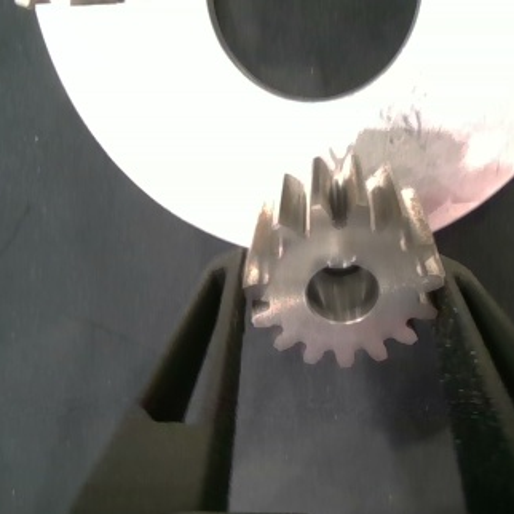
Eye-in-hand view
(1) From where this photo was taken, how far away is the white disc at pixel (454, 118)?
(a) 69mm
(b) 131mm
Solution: b
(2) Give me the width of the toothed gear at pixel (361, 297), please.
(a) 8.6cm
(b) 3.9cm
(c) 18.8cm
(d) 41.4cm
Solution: b
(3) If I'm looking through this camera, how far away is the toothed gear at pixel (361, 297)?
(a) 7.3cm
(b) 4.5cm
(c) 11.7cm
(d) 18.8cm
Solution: c
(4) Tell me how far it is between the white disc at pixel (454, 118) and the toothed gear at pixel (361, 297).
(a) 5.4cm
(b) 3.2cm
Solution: a
